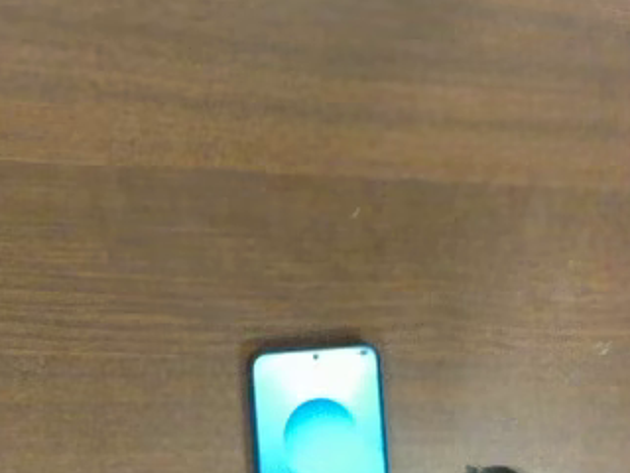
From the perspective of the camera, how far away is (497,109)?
433mm

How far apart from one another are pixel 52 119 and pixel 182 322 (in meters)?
0.13

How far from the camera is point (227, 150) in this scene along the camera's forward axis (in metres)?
0.37

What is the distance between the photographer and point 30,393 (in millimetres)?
311

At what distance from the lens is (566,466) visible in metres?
0.41

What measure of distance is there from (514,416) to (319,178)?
18.7 centimetres

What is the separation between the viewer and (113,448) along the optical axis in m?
0.32

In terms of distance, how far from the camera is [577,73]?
45.8 centimetres

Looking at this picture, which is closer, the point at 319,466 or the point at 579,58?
the point at 319,466

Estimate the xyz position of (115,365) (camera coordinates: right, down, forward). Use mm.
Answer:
(-107, 69, 329)

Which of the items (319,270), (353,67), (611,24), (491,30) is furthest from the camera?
(611,24)

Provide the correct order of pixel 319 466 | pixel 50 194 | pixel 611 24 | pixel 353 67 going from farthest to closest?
pixel 611 24
pixel 353 67
pixel 319 466
pixel 50 194

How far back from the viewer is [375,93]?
1.327 feet

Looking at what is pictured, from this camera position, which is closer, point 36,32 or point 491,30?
point 36,32

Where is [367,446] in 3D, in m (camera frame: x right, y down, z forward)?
(0.028, 0.117, 0.361)

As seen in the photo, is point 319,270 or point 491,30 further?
point 491,30

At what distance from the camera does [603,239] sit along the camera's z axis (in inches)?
17.62

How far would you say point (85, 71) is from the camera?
344mm

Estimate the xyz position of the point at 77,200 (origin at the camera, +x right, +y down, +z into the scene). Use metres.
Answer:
(-0.129, -0.020, 0.333)

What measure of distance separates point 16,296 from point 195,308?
0.10 m

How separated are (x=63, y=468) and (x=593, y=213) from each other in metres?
0.36

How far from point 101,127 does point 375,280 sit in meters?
0.18

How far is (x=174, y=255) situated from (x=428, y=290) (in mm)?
154
